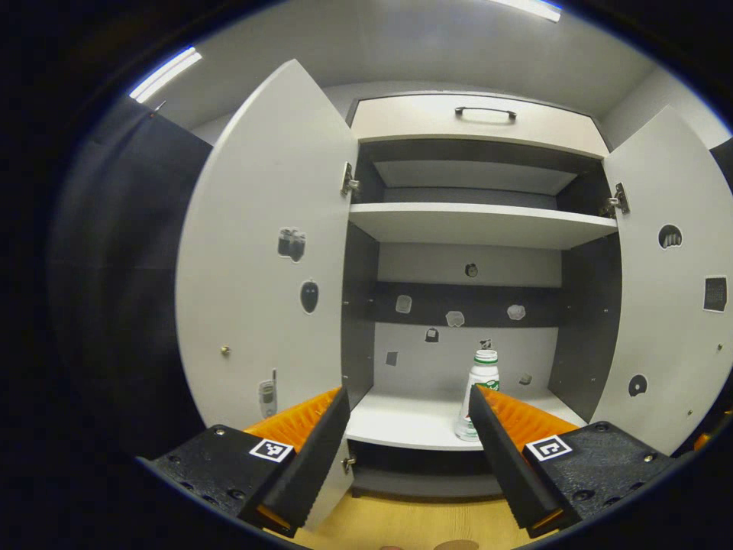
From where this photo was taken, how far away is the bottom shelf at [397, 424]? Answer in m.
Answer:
I'd say 0.411 m.
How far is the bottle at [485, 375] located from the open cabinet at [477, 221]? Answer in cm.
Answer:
I'd say 29.2 cm.
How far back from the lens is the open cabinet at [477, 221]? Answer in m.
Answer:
It's 0.380 m away.
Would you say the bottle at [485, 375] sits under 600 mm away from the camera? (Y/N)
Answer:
Y.
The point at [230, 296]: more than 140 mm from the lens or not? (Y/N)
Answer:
Y.
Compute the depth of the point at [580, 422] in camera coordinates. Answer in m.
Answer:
Its depth is about 0.249 m.
